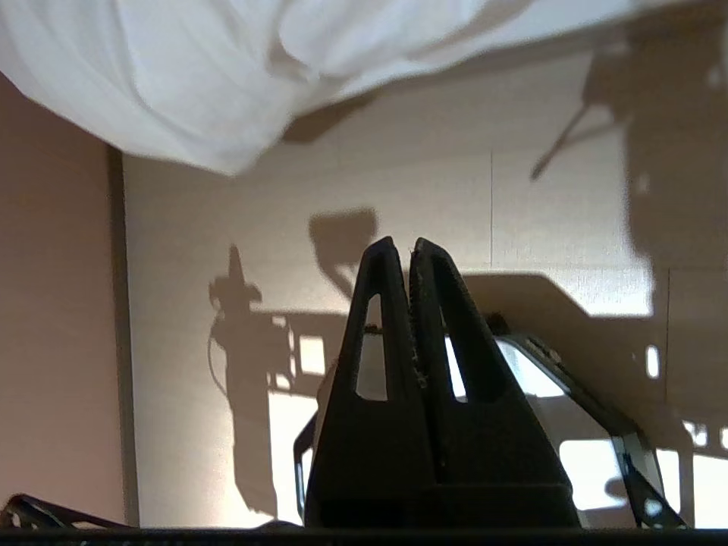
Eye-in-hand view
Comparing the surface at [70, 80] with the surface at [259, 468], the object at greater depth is the surface at [259, 468].
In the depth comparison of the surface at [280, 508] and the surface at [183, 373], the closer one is the surface at [280, 508].
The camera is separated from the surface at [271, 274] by one hundred nineteen centimetres.
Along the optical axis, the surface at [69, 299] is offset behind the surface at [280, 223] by twenty-nine centimetres.
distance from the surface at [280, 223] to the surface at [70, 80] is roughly sixty centimetres
